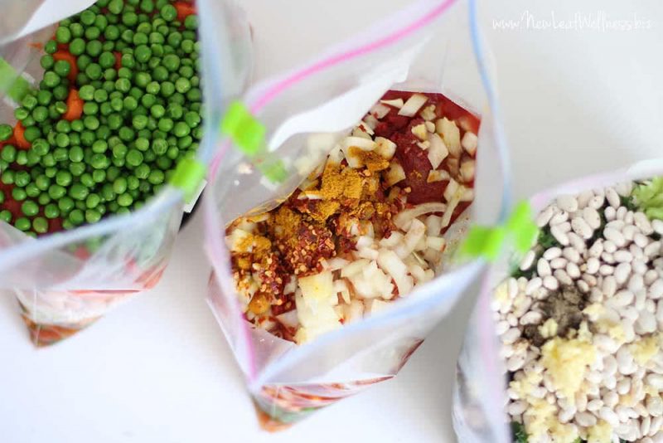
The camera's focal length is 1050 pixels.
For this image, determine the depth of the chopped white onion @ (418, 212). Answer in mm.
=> 513mm
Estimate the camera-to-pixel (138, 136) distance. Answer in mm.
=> 500mm
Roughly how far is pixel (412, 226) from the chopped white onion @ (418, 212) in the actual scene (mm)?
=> 9mm
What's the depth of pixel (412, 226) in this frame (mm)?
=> 508mm
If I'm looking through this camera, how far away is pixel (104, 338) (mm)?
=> 530mm
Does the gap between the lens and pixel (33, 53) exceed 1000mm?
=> nope
